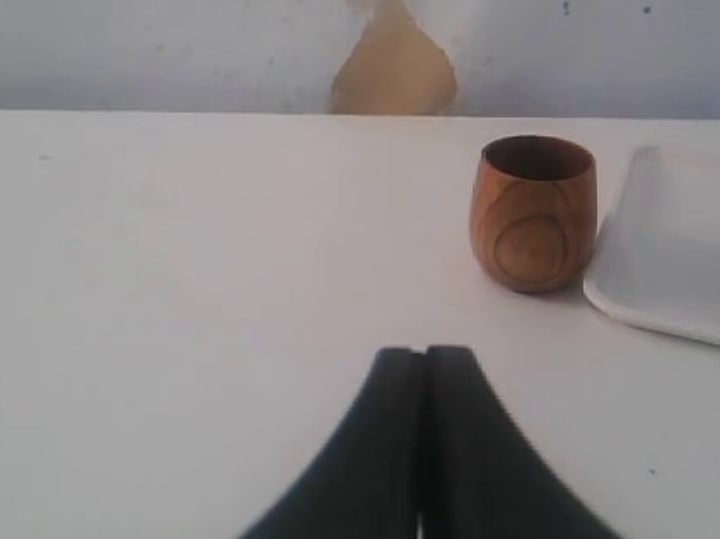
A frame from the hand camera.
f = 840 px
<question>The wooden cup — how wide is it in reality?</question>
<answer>around 6 centimetres</answer>
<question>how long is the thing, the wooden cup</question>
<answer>around 9 centimetres</answer>
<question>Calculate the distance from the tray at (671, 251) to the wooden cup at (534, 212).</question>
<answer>around 11 centimetres</answer>
